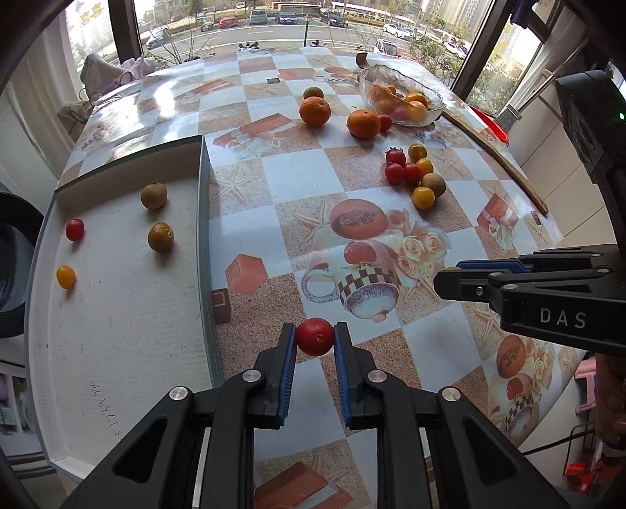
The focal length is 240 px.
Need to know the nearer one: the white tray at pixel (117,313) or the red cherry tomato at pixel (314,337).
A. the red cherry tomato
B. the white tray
A. the red cherry tomato
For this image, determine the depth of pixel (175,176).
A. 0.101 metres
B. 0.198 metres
B. 0.198 metres
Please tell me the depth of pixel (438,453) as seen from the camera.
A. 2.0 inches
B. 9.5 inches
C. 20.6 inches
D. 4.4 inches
A. 2.0 inches
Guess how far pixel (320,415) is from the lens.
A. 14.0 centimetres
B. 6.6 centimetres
A. 14.0 centimetres
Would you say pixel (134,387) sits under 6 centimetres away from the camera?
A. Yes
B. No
B. No
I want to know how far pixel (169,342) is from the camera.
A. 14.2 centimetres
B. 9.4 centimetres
A. 14.2 centimetres
